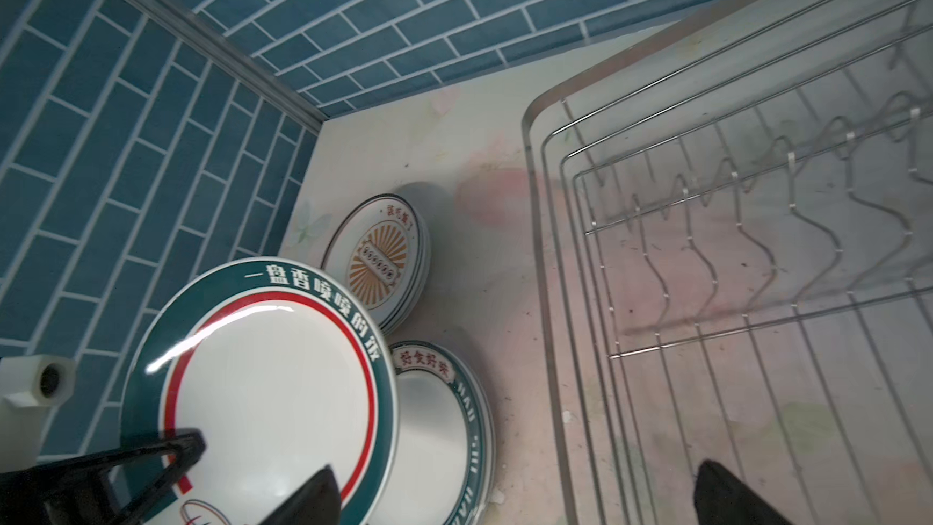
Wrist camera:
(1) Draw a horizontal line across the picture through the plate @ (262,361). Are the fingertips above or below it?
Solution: Below
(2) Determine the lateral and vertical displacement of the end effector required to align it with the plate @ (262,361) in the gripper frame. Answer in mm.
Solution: 171 millimeters left / 75 millimeters down
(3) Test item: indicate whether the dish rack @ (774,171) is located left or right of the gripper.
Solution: Right
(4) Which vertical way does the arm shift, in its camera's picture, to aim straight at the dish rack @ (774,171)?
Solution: Up
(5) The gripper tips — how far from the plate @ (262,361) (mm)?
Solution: About 234 millimeters
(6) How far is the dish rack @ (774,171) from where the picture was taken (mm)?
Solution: About 304 millimeters
